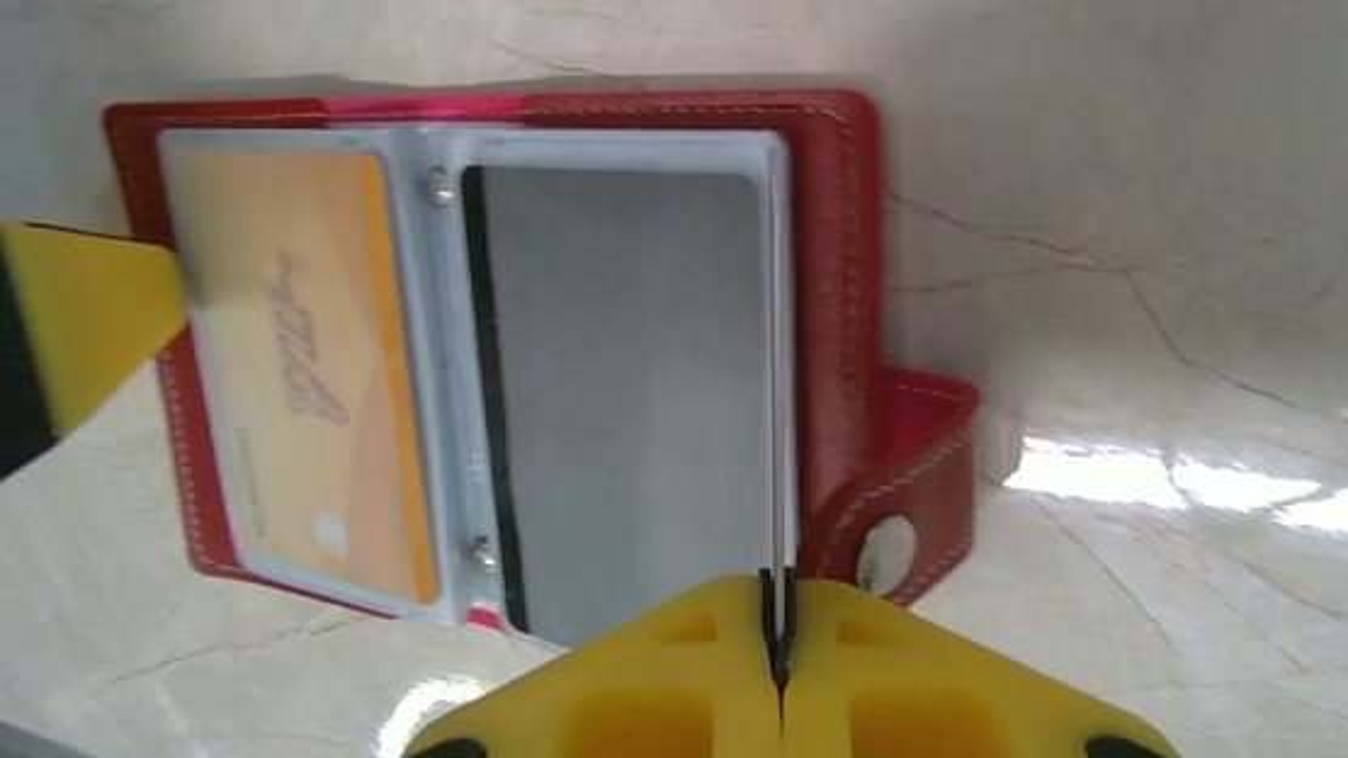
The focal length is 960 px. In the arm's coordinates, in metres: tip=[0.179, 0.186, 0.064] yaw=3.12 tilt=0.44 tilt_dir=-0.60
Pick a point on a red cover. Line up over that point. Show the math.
Red cover: pixel (882, 431)
Spot straight below the gripper: (853, 525)
Error right in the picture ≈ -0.004 m
Error up in the picture ≈ 0.000 m
Picture right, in the arm's axes = (cos(yaw), sin(yaw)) = (cos(3.12), sin(3.12)) = (-1.000, 0.022)
Picture up, in the arm's axes = (-sin(yaw), cos(yaw)) = (-0.022, -1.000)
Move = error right · picture right + error up · picture up = -0.004 · (-1.000, 0.022) + 0.000 · (-0.022, -1.000) = (0.004, 0.000) m
Goal = tip + move = (0.179, 0.186) + (0.004, 0.000) = (0.183, 0.186) m
Distance to move = √(0.004² + 0.000²) = 0.004 m
Lined up already (within 0.02 m)? 0.004 < 0.02, so yes
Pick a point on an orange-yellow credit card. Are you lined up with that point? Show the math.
Orange-yellow credit card: pixel (282, 229)
Spot straight below the gripper: (853, 525)
Error right in the picture ≈ -0.115 m
Error up in the picture ≈ 0.027 m
Picture right, in the arm's axes = (cos(yaw), sin(yaw)) = (cos(3.12), sin(3.12)) = (-1.000, 0.022)
Picture up, in the arm's axes = (-sin(yaw), cos(yaw)) = (-0.022, -1.000)
Move = error right · picture right + error up · picture up = -0.115 · (-1.000, 0.022) + 0.027 · (-0.022, -1.000) = (0.114, -0.030) m
Goal = tip + move = (0.179, 0.186) + (0.114, -0.030) = (0.293, 0.156) m
Distance to move = √(0.114² + (-0.030)²) = 0.118 m
Lined up (within 0.02 m)? 0.118 ≥ 0.02, so no
